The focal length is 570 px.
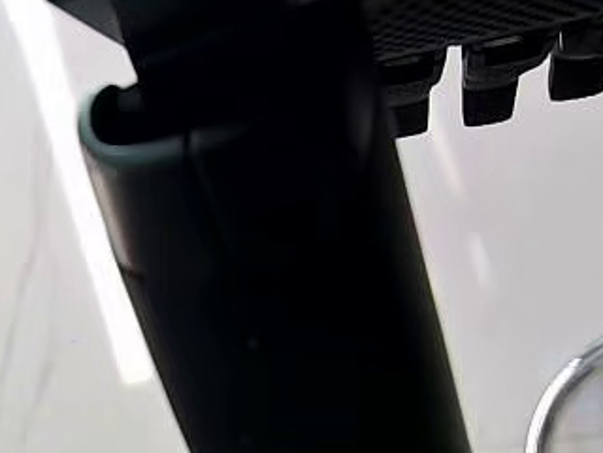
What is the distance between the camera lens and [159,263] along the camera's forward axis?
5.1cm

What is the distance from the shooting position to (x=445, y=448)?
0.056m

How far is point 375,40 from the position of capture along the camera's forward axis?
7.4cm

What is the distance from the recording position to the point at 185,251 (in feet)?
0.165

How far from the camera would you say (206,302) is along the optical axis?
5.2 cm

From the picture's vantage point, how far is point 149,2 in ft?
0.154

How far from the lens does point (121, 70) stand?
20.31 inches

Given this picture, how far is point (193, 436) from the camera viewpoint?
5.6 cm
